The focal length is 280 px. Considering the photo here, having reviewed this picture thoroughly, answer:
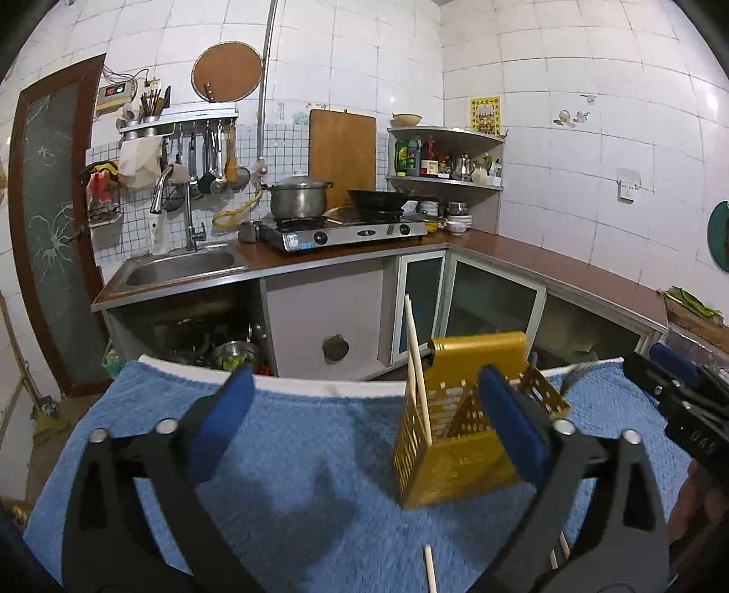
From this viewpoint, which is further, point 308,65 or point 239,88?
point 308,65

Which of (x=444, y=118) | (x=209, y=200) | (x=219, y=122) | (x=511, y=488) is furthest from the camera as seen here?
(x=444, y=118)

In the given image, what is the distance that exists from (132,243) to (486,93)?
226.1 centimetres

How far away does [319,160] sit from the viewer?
1394 millimetres

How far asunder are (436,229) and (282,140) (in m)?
1.007

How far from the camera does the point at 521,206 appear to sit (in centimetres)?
147.2

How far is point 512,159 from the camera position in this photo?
1434mm

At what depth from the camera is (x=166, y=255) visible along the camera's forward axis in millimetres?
1031

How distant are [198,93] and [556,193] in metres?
1.946

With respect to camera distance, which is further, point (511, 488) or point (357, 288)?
point (357, 288)

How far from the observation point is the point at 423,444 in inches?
7.32

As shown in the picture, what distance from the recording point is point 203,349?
109.2cm

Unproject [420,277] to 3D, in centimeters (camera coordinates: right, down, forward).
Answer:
(26.7, -6.5, 132.0)

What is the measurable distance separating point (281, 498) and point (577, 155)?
178.9cm

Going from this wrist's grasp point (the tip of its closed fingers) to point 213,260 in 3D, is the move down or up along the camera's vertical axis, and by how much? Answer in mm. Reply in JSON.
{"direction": "up", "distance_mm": 151}

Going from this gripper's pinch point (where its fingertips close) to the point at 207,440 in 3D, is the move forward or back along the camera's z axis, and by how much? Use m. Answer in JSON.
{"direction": "back", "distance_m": 0.061}

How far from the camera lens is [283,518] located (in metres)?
0.205

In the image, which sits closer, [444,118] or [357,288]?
[357,288]

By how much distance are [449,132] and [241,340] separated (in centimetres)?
158.3

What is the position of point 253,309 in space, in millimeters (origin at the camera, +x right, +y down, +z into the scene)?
(-420, 70, 1006)

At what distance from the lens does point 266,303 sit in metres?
0.938

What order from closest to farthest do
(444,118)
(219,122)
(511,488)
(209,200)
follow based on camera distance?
(511,488), (219,122), (209,200), (444,118)

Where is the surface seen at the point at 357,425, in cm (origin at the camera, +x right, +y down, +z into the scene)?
(-0.9, 17.5, 33.6)

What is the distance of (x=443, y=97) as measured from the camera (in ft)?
5.618

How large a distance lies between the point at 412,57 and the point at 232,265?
1829mm

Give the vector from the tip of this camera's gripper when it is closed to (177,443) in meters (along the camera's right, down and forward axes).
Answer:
(-0.055, 0.010, -0.070)

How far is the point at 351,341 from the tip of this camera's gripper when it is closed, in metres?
1.187
